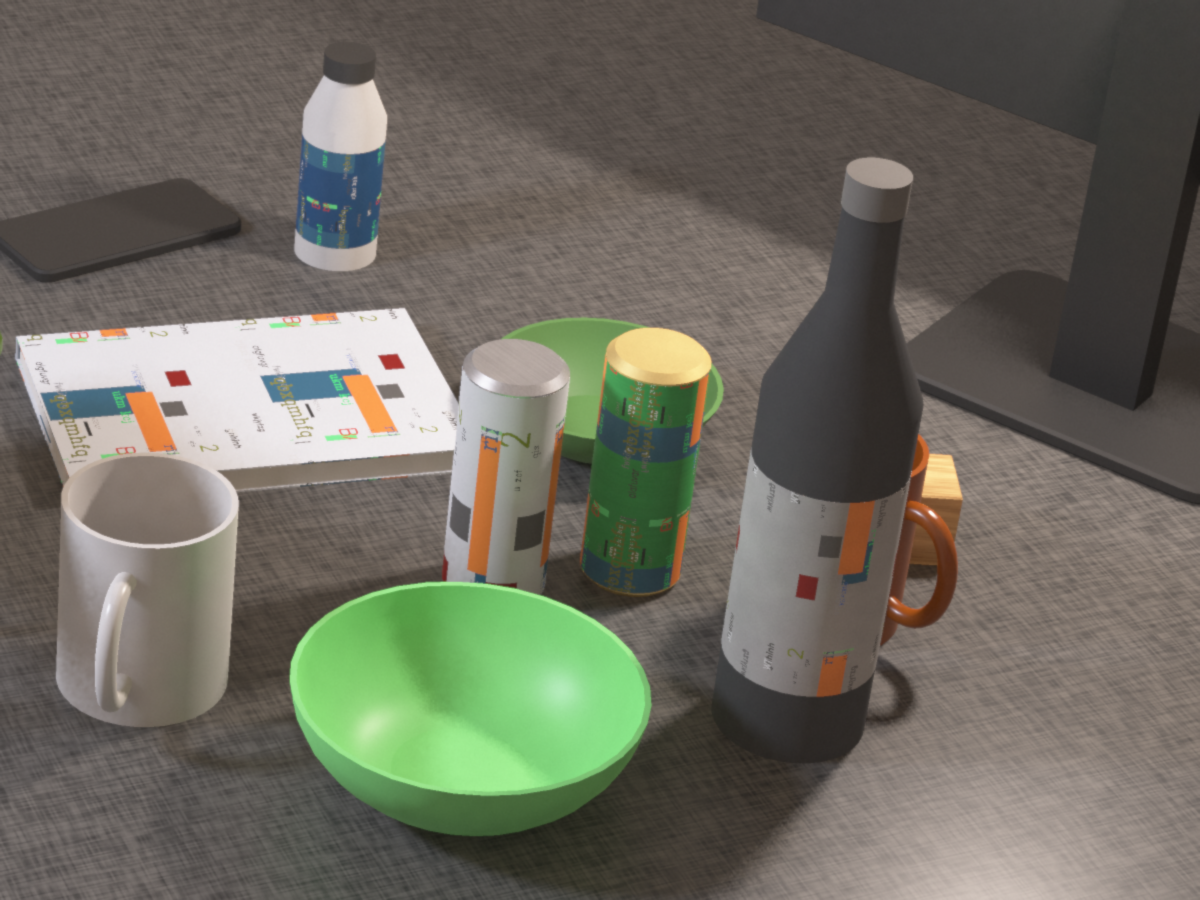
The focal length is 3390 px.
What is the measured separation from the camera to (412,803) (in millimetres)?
1511

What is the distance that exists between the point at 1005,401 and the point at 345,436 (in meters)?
0.388

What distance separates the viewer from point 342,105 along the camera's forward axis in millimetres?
1957

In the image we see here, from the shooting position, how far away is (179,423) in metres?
1.814

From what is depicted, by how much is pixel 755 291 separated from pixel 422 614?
47.2cm

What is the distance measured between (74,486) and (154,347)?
0.290 metres

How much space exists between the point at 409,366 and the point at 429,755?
13.54 inches

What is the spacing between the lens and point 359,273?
2007mm

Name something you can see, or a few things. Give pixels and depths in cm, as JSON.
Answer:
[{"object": "book", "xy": [249, 398], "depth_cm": 184.4}, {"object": "can", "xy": [644, 461], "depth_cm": 169.9}]

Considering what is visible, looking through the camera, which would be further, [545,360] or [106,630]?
[545,360]

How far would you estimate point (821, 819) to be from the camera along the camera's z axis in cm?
160.4

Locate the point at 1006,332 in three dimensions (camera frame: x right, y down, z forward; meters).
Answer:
(0.241, -0.070, 2.010)

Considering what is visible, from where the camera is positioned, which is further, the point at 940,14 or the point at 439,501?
the point at 940,14

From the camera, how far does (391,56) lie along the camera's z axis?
2.265 meters

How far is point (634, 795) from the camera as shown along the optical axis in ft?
5.263

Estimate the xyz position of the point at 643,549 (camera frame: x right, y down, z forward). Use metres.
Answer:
(0.022, 0.051, 1.727)

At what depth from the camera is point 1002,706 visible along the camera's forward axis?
1699 millimetres
